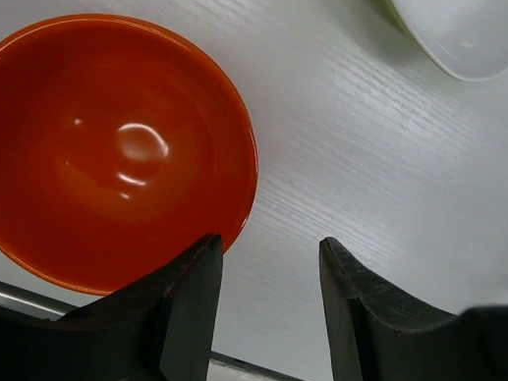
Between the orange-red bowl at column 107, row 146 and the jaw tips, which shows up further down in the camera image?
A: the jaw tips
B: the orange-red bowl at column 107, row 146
A
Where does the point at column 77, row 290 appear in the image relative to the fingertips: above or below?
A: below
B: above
A
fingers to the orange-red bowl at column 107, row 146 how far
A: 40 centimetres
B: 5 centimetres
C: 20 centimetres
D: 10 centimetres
D
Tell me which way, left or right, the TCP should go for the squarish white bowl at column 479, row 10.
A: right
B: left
A
